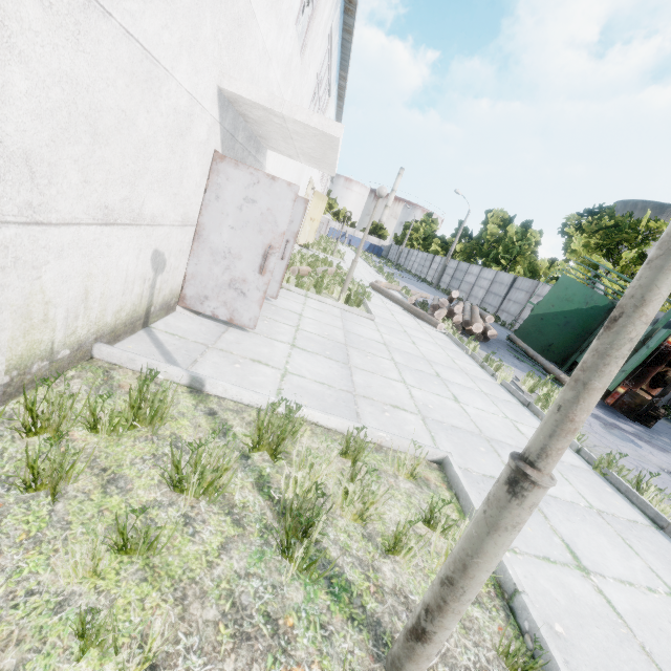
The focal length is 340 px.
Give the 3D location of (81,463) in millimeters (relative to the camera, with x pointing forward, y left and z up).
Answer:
(2141, 1622, -819)

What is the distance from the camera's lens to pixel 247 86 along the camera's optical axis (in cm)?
381

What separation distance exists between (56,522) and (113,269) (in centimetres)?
213

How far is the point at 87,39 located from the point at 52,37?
27cm

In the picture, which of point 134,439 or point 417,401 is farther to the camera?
point 417,401

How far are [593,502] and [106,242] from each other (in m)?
6.04

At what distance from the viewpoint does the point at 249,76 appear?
183 inches

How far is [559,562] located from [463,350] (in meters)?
7.67

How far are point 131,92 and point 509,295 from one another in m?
28.2

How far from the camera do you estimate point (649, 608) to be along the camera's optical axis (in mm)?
2795

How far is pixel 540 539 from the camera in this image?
3119 mm

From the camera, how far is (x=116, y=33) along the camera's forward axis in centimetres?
220

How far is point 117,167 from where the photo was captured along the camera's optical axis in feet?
8.70

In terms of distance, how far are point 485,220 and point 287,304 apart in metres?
38.6

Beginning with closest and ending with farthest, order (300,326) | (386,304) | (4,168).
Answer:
(4,168)
(300,326)
(386,304)

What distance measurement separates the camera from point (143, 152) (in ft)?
9.53

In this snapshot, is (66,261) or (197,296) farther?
(197,296)

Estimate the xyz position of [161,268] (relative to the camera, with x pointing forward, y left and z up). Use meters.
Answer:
(4.05, 2.10, 0.80)

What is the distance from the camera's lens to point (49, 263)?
231 cm

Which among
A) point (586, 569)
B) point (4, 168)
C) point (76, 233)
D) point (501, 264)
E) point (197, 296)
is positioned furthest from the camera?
point (501, 264)

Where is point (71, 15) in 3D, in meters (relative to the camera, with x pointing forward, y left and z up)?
(1.85, 1.46, 1.77)

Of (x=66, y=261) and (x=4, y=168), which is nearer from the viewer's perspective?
(x=4, y=168)

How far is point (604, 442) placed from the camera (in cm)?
668
